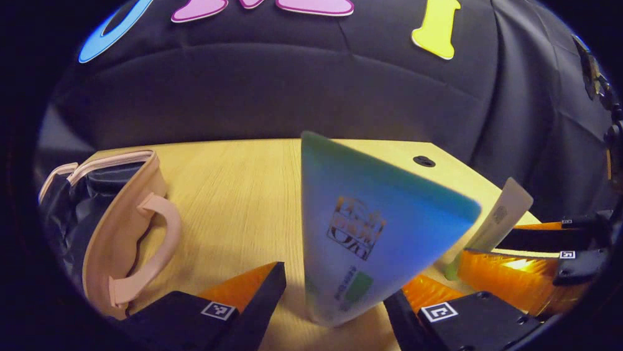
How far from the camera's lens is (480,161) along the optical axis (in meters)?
0.521

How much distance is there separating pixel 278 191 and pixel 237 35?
0.327 metres

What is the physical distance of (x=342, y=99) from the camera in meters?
0.390

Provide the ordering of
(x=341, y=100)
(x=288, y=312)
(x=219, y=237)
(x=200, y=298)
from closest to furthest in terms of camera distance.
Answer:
(x=200, y=298) < (x=288, y=312) < (x=219, y=237) < (x=341, y=100)

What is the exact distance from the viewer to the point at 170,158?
34.3cm

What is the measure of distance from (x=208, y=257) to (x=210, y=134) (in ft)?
1.111

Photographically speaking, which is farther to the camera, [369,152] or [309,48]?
[369,152]

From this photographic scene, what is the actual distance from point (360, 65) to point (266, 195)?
0.332 meters

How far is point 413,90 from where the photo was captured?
379 millimetres

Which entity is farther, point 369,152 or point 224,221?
point 369,152

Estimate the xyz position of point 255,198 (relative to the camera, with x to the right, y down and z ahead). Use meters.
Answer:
(-0.076, 0.035, 0.262)

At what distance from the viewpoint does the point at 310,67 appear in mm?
332

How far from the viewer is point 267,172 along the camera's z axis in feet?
1.065

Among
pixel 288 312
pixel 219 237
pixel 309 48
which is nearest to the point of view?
pixel 288 312

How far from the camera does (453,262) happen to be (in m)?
0.143

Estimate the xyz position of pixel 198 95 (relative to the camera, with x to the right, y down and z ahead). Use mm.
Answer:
(-237, -183, 331)

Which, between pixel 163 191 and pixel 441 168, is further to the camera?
pixel 441 168

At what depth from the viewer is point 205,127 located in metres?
0.394

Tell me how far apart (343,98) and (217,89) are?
26.4 cm

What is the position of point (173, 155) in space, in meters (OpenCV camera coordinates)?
(-0.301, -0.047, 0.353)

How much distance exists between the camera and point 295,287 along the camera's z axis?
150mm

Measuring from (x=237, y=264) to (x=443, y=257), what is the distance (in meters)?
0.224

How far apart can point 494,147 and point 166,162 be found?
92.1 cm
